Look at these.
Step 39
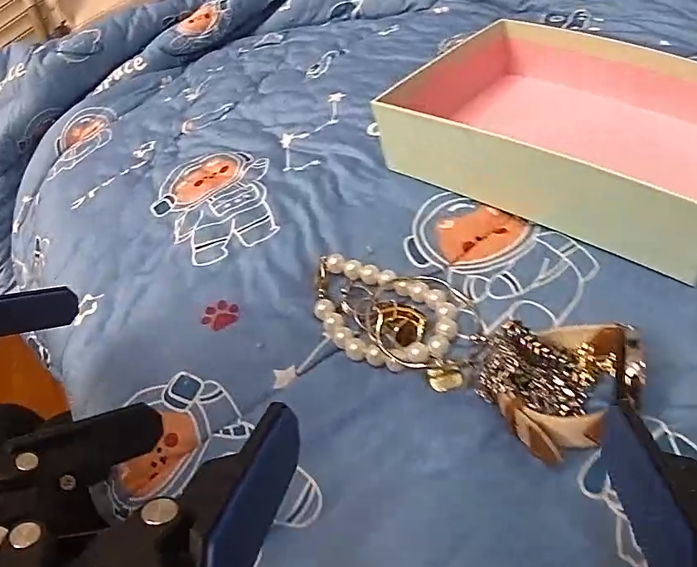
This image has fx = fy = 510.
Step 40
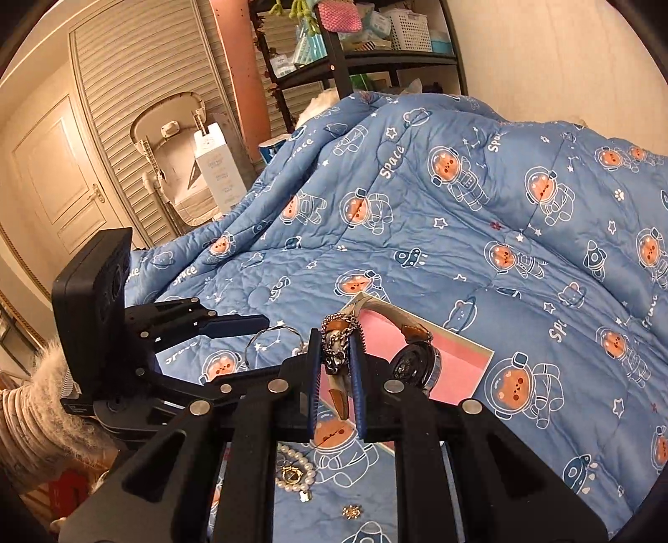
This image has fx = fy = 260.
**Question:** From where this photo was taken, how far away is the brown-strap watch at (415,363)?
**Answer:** about 12.7 cm

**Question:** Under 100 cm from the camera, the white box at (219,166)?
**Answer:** yes

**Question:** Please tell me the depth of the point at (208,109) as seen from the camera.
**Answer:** about 123.4 cm

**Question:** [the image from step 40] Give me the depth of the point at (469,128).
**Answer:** about 39.2 cm

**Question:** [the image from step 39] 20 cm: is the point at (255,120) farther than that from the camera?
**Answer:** yes

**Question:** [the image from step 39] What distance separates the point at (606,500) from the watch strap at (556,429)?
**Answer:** about 3.1 cm

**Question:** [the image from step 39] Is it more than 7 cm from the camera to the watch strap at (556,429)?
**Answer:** yes

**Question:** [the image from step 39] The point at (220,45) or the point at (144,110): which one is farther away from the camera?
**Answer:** the point at (220,45)

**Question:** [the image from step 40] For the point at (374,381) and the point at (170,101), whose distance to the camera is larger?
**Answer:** the point at (170,101)

